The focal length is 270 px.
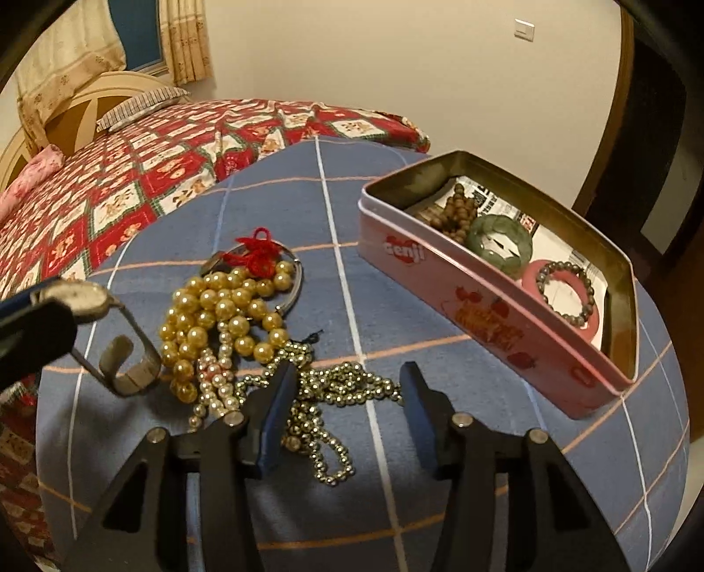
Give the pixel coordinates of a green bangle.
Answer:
[500, 237]

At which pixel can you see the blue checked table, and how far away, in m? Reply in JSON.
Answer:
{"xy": [439, 505], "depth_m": 0.087}

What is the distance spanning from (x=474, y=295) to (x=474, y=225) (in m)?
0.080

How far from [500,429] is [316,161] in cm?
27.7

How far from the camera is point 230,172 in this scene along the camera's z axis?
26.8cm

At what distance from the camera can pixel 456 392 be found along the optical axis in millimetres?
122

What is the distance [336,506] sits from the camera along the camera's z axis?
0.089m

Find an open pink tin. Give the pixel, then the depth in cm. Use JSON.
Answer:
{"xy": [484, 308], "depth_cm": 12.4}

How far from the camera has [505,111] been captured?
0.803 metres

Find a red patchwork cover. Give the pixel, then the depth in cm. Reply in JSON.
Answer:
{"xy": [131, 185], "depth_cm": 26.1}

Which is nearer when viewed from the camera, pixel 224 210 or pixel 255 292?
pixel 255 292

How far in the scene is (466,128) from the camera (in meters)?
0.995

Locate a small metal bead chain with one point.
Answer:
(348, 387)

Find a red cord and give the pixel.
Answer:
[254, 255]

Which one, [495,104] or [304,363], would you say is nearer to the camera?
[304,363]

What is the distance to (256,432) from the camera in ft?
0.230

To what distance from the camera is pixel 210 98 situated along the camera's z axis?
1.499 metres

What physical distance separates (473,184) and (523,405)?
0.205 meters

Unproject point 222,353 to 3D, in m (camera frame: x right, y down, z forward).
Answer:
(-0.060, 0.027, 0.124)

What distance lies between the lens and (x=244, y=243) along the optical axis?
162 mm

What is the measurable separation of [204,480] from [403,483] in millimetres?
84

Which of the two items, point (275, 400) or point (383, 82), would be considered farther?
point (383, 82)

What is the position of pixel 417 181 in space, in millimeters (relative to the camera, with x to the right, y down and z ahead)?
(58, -93, 192)
